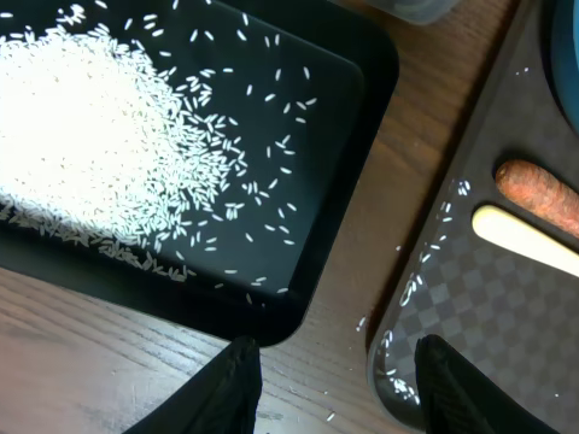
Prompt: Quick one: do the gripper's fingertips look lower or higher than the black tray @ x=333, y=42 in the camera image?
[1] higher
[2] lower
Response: 2

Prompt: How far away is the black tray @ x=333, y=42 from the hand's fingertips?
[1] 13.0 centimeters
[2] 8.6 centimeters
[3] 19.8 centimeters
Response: 3

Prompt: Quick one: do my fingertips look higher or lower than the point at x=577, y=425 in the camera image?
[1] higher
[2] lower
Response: 1

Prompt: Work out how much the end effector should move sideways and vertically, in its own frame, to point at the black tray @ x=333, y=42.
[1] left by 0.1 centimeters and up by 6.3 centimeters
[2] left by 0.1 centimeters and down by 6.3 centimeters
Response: 1

